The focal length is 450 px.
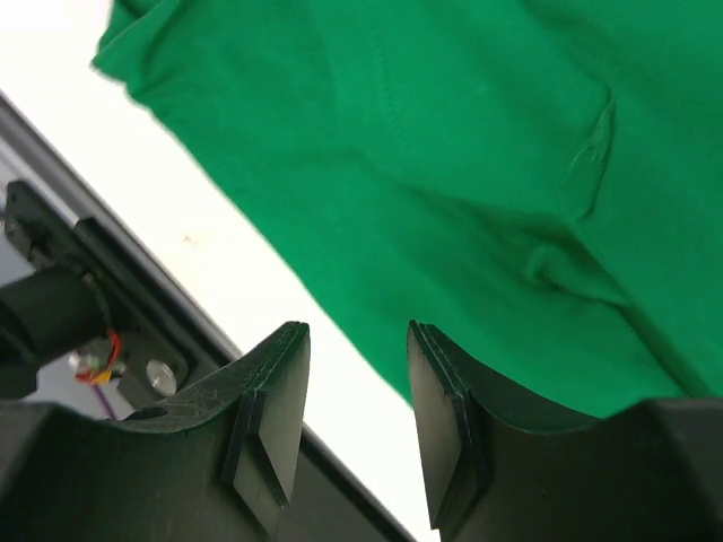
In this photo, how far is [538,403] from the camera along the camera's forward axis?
0.256 feet

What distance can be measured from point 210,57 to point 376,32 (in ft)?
0.293

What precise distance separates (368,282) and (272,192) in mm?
66

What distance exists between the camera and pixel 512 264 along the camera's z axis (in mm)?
177

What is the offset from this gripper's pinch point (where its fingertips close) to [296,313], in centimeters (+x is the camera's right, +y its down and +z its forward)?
(-3.3, 0.6, 10.5)

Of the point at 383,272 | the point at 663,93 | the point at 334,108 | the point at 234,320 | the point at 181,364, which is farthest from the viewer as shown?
the point at 181,364

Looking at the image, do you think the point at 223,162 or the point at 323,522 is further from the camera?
the point at 323,522

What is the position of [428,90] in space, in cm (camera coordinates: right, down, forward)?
(2.6, -6.6, 16.4)

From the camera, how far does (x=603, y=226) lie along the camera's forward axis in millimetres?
150

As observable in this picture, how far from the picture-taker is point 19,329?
28.0 cm

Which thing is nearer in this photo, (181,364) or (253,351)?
(253,351)

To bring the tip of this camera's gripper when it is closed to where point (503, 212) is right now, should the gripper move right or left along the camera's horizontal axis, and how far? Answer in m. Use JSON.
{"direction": "right", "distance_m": 0.057}

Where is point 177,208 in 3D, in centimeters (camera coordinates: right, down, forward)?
(-11.0, -3.7, 26.8)

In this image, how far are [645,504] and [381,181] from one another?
0.171 meters

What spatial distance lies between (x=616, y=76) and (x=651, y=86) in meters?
0.011

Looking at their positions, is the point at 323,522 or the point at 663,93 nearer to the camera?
the point at 663,93

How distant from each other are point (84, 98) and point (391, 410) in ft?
0.861

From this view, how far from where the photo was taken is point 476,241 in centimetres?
18.2

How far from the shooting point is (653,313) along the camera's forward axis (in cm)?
15.5

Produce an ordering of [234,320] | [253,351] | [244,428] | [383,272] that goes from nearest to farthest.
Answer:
1. [244,428]
2. [253,351]
3. [383,272]
4. [234,320]

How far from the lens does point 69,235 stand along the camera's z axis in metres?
0.327

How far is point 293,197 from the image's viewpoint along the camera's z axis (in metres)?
0.219

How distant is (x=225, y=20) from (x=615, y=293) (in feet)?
0.650

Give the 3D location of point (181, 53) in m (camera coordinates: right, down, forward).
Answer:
(-0.087, -0.105, 0.215)

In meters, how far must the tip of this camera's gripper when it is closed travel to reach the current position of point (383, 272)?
0.066

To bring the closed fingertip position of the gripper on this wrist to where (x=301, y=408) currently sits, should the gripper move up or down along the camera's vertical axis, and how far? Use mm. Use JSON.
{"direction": "down", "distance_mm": 25}

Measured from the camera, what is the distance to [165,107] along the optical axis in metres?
0.231
